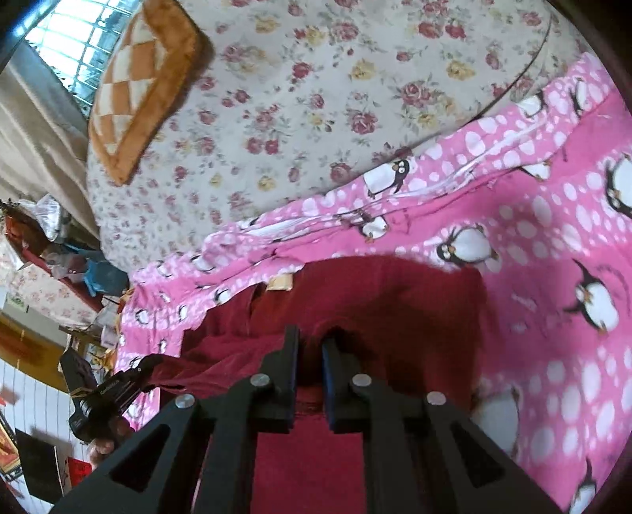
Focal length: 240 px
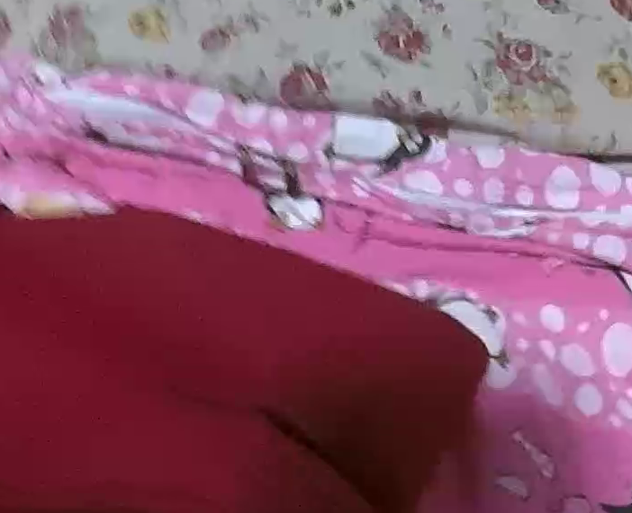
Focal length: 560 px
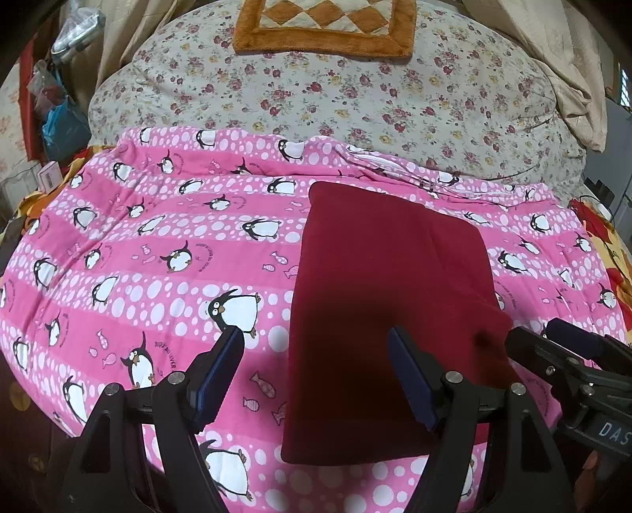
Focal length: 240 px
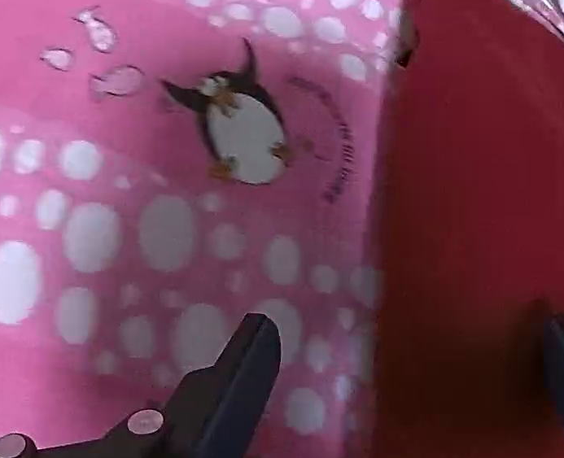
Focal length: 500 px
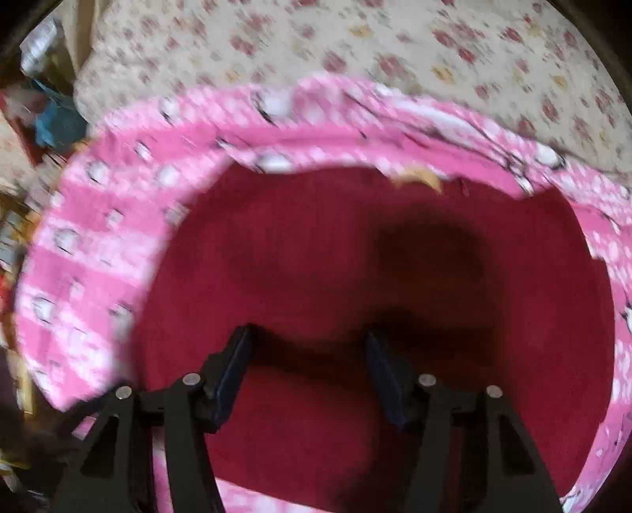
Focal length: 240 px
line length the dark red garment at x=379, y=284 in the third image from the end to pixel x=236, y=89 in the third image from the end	0.53 m.
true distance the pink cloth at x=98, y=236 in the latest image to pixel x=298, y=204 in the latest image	0.38 m.
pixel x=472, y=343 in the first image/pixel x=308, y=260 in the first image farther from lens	Pixel x=308, y=260 in the first image.
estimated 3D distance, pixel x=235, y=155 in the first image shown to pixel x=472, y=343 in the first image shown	0.34 m.
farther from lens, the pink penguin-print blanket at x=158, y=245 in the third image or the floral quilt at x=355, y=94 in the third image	The floral quilt.
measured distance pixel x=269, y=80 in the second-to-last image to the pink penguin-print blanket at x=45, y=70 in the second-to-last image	0.09 m.
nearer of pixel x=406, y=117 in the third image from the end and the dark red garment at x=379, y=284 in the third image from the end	The dark red garment at x=379, y=284 in the third image from the end.
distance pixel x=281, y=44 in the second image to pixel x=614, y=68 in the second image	0.18 m.
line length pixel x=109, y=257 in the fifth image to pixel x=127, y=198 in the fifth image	0.14 m.
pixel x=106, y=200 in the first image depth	0.49 m.
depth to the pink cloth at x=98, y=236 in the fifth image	0.31 m.
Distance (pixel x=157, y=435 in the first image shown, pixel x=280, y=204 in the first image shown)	0.27 m.
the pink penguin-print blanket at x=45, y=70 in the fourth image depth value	0.16 m.
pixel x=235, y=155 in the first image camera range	0.30 m.
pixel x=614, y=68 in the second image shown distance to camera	0.26 m.
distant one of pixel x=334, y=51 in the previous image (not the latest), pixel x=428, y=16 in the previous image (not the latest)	Pixel x=334, y=51 in the previous image (not the latest).
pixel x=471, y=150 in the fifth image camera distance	0.18 m.
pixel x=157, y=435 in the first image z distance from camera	0.05 m.
